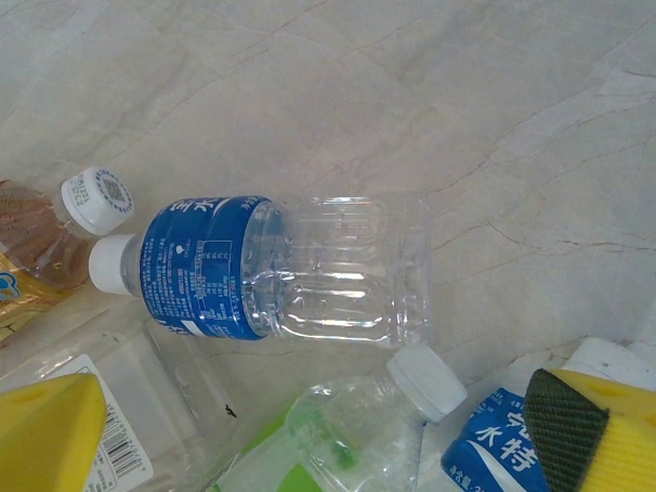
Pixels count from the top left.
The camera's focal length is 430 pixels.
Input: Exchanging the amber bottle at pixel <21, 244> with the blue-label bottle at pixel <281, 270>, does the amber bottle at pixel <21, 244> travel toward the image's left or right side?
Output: Right
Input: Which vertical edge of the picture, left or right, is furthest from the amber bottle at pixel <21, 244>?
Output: Right
